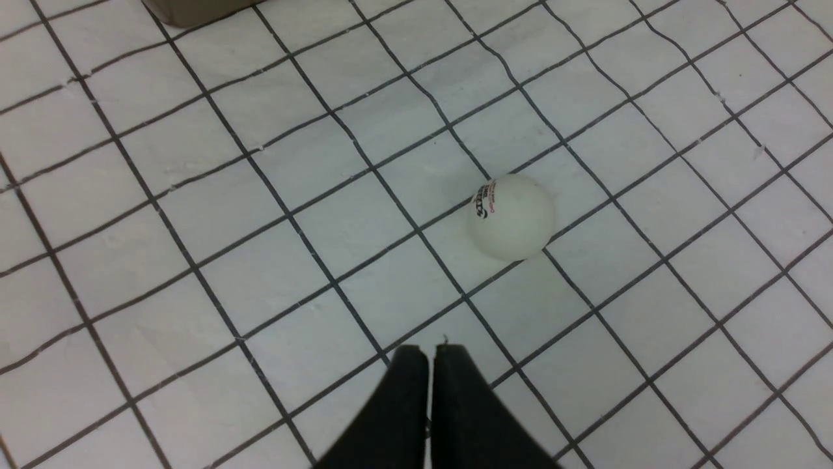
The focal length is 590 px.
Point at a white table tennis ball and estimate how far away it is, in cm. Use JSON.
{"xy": [510, 215], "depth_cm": 25.5}
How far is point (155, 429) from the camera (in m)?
0.24
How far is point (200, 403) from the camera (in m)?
0.25
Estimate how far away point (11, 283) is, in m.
0.26
